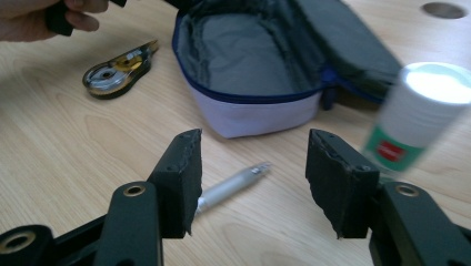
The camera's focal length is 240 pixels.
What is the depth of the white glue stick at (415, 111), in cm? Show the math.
Physical size ≈ 2.6 cm
Opposite edges: (392, 88), (439, 135)
Size in pixels = √((439 − 392)² + (135 − 88)²) = 66 px
Depth = focal length × physical size ÷ size in pixels = 240 × 2.6 ÷ 66 = 9.5 cm
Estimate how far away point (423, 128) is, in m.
0.095
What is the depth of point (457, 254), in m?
0.048
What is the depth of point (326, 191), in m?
0.084
